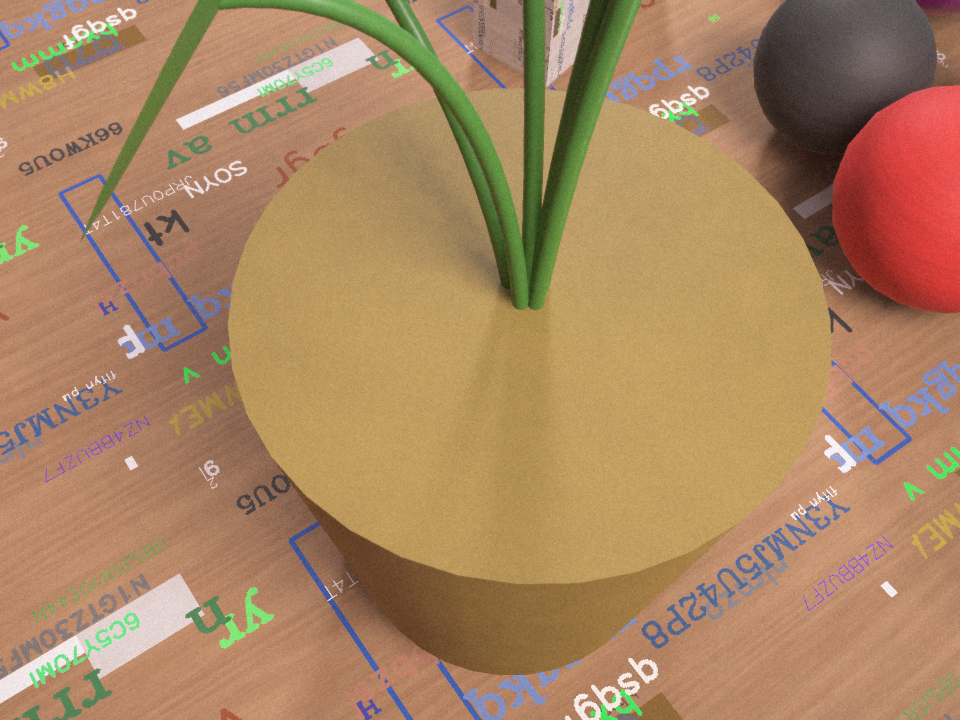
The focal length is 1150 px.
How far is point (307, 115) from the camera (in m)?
0.464
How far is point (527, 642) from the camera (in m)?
0.290
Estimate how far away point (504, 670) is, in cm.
33.3
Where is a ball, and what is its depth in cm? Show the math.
Location: (840, 66)
Opposite edges: (754, 78), (933, 78)
Apparent span = 933 − 754 = 179 px
Actual span ≈ 6.3 cm
Distance from the camera = focal length × actual span ÷ apparent span = 1150 × 6.3 ÷ 179 = 40.5 cm
